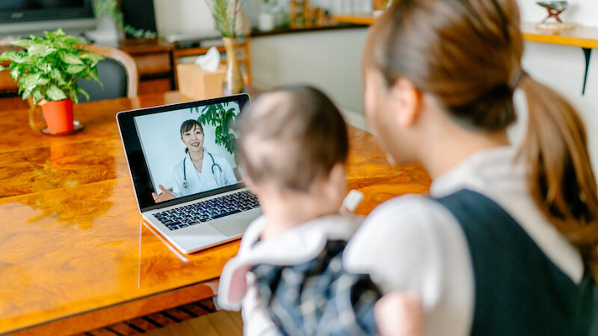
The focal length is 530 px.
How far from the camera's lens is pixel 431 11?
25.4 inches

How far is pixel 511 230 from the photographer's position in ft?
2.07

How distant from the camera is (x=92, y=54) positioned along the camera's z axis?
179 cm

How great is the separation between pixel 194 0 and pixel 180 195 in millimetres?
3216

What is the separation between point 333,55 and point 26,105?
2.45 metres

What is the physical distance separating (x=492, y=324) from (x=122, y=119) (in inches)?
33.2

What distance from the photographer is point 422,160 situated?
0.75 meters

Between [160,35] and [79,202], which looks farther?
[160,35]

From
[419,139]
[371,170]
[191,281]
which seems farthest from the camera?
[371,170]

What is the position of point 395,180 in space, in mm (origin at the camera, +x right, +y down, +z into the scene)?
(239, 30, 1327)

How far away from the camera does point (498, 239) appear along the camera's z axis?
62 centimetres

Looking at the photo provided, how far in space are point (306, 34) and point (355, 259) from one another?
3.82 m

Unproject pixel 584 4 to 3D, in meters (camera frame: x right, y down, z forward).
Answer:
(1.37, -0.79, 2.57)

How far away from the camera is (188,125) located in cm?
120

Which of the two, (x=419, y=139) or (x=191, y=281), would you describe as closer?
(x=419, y=139)

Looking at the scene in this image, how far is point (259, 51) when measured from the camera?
4.14m

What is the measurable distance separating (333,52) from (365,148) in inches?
118

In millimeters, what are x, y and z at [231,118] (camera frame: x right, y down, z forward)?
(-160, -118, 1262)

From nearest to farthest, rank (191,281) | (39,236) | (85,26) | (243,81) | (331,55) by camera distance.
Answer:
(191,281) < (39,236) < (243,81) < (85,26) < (331,55)

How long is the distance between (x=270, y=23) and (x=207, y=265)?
342 cm

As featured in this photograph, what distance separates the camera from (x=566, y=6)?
2.45 m

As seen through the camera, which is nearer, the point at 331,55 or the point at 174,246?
the point at 174,246

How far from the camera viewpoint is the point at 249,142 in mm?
732
